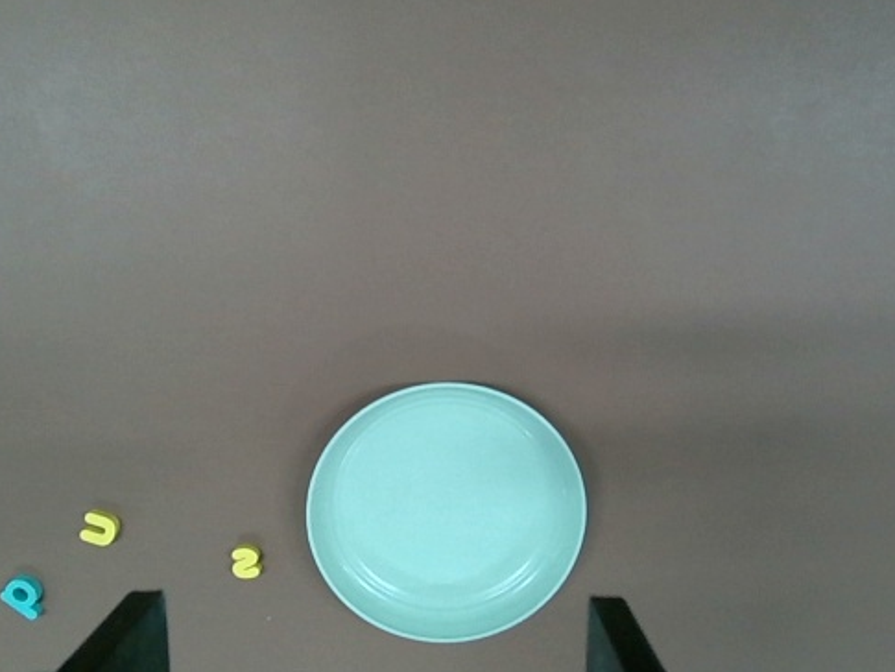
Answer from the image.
Q: The blue plate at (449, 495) — depth in inches? Tell me briefly.
A: Around 20.6 inches.
Q: Tell me if the tool tip is pointed at the blue plate with no more than 2 inches of miss. (yes/no)
A: no
